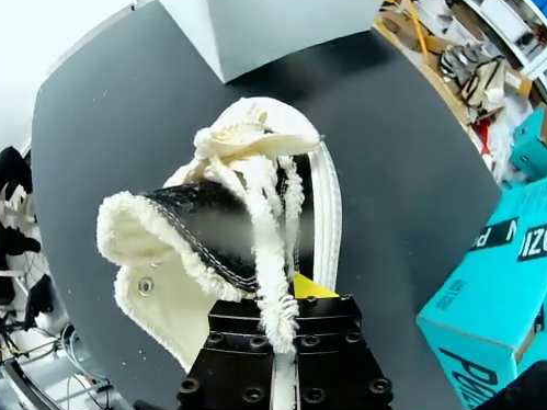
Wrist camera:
1. Hey, which is nearer the camera, the spot at (451,221) or the spot at (321,310)?
The spot at (321,310)
2. Along the viewing direction, how far away is the spot at (155,162)?
252 mm
3. Is the spot at (121,348) nearer to the camera than the spot at (252,352), or the other way round?
The spot at (252,352)
4. Next, the distance between the spot at (451,221) and the spot at (90,218).
481 mm
5. Estimate the real-world distance between the spot at (252,352) and the spot at (155,162).
248 mm
6. Please report the distance between the lens and the spot at (474,166).
260 mm
7. Range to the spot at (90,218)?
237 mm
